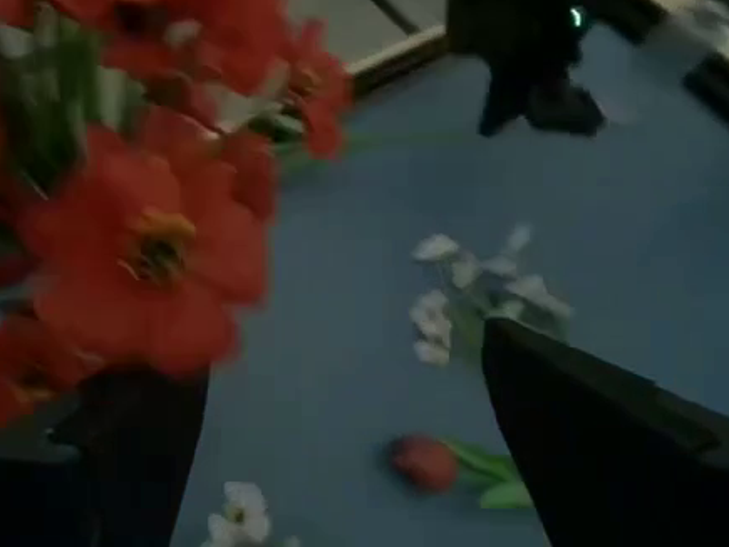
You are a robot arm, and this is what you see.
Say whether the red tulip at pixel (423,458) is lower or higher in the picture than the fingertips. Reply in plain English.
In the picture, the red tulip at pixel (423,458) appears lower than the fingertips.
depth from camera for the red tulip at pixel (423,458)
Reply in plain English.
From where the picture was taken, the red tulip at pixel (423,458) is about 14.2 inches away.
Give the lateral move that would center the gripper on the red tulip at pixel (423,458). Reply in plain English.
Lining my fingers up with the red tulip at pixel (423,458) takes a sideways move of 2.7 inches to the right.
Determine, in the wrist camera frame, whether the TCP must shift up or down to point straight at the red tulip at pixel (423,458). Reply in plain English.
Judging by the wrist camera, the tool tip reaches alignment with the red tulip at pixel (423,458) by moving down.
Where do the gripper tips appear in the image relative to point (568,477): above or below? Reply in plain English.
In the image, the gripper tips are above point (568,477).
